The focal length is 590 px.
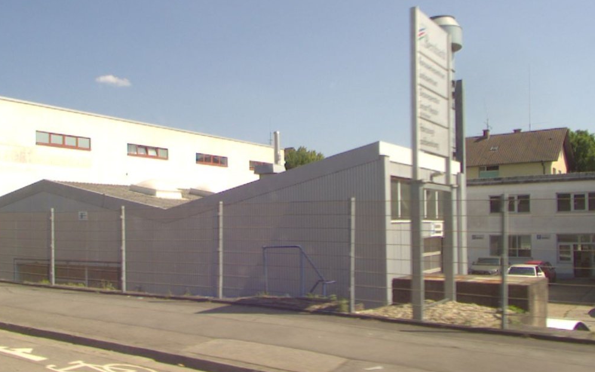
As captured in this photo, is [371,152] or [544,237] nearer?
[371,152]

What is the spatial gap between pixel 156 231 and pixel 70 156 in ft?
74.9

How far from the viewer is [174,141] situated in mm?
46452

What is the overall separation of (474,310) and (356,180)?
530cm

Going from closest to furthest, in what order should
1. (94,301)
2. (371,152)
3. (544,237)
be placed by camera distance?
1. (94,301)
2. (371,152)
3. (544,237)

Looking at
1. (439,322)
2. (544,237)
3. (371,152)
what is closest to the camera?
(439,322)

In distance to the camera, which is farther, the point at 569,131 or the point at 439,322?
the point at 569,131

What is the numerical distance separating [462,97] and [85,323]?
15162 millimetres

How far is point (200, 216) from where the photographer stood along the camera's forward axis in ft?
54.9

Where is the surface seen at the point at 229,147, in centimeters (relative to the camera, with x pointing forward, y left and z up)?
(5268, 624, 329)

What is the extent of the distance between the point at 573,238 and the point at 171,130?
32.1 metres

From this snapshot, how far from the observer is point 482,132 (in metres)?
72.9

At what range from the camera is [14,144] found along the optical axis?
34.0m

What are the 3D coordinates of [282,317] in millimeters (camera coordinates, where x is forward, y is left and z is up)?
(8620, 242, -1874)

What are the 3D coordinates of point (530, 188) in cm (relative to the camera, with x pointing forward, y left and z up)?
(4026, -1490, -23)

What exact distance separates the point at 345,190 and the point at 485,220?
29412mm

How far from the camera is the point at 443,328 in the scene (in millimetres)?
8027

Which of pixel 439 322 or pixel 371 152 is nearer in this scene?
pixel 439 322

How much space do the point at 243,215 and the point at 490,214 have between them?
1152 inches

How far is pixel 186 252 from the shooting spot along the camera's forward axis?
17038 mm

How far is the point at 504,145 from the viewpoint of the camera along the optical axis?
6997 cm

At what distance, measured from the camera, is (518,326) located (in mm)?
9106

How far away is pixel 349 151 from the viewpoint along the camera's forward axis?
14.4 meters
